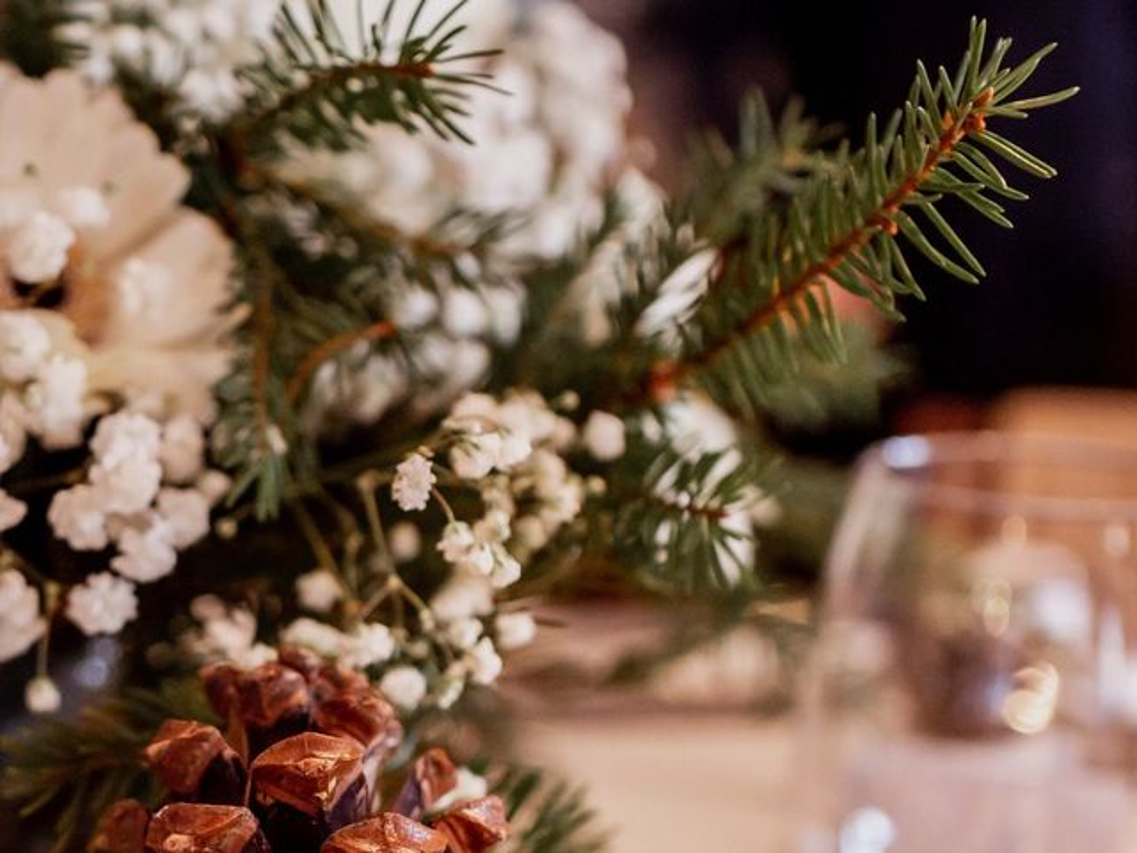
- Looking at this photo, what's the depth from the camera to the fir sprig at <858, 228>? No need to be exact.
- roughly 27 cm
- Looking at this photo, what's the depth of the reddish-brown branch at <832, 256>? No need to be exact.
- roughly 28 cm
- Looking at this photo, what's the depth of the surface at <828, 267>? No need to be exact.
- roughly 28 cm
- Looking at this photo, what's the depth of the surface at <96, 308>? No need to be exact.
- roughly 31 cm
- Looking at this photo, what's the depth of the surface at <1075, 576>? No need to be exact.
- roughly 37 cm
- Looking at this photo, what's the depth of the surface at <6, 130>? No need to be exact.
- roughly 30 cm
